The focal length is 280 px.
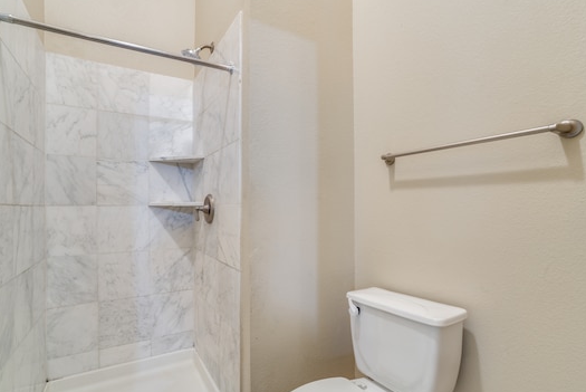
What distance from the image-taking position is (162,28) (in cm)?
190

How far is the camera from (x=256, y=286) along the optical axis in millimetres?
1126

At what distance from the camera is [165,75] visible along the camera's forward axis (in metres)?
1.85

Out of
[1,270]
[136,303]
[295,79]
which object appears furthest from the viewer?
[136,303]

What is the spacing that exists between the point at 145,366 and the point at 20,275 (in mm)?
980

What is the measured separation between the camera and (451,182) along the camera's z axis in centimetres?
103

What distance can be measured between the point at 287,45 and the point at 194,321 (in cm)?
177

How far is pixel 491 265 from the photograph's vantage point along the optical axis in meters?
0.91

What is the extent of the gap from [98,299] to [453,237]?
74.4 inches

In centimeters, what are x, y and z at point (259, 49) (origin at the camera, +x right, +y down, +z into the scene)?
(-15, -61, 119)

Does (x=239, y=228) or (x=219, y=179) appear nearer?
(x=239, y=228)

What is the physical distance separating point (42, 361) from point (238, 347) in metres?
1.13

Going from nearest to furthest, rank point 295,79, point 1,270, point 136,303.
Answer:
point 1,270 → point 295,79 → point 136,303

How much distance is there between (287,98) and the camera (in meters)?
1.25

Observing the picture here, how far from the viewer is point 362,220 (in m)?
1.38

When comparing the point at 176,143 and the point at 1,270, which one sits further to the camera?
the point at 176,143

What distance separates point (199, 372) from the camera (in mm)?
1666

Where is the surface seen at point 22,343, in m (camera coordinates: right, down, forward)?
(-1.13, 0.62, 1.07)

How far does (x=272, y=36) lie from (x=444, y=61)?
0.69m

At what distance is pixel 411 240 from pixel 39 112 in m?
1.91

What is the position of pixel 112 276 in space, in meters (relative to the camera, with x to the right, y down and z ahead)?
(-1.12, 0.50, 1.62)

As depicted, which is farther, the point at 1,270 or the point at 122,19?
the point at 122,19

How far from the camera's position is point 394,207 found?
1229 millimetres
